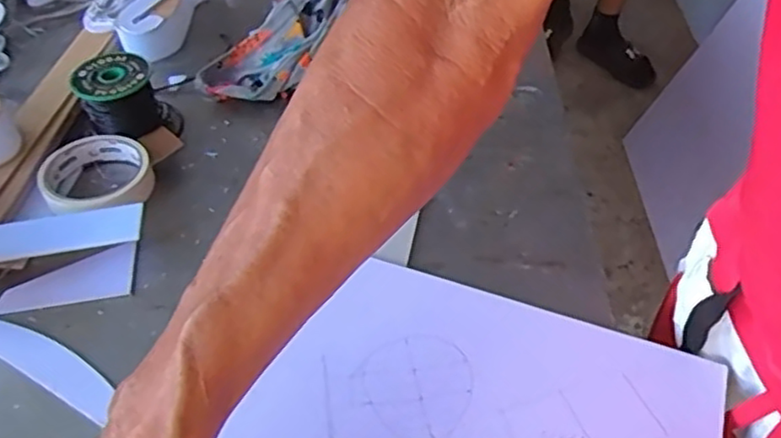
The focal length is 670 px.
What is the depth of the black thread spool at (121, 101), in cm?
61.9
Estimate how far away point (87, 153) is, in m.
0.56
